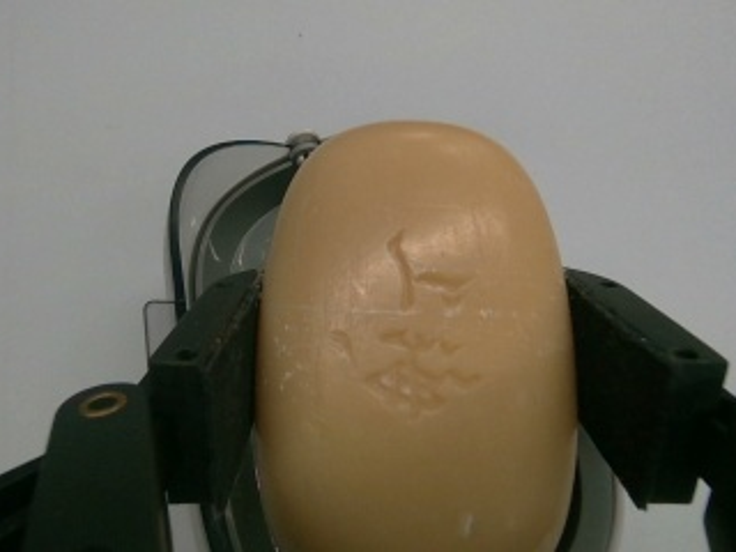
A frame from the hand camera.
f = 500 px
[request] Quick one: depth of the spot at (470, 334), in millimetres? Reply in plain English.
[reply] The distance from the camera to the spot at (470, 334) is 79 millimetres.
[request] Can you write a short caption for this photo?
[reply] A robot gripper holds a tan bar of soap with characters pressed into it.
[request] Tell me the distance from the viewpoint to the spot at (380, 67). (in millimetres) Reply in plain English.
[reply] Looking through the camera, the spot at (380, 67) is about 231 millimetres away.
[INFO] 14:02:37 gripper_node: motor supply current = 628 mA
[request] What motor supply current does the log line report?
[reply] The log line reports a motor supply current of 628 mA.
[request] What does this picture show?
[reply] A tan, rounded bar of soap is held between two dark gripper jaws, with a grey dish and clear lid behind it on a plain pale surface.
[request] Next: the soap dish at pixel (217, 219) or the spot at (348, 295), which is closer to the camera? Reply in plain English.
[reply] In the depth comparison of the soap dish at pixel (217, 219) and the spot at (348, 295), the closer one is the spot at (348, 295).
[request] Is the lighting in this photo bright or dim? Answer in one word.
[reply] Dim
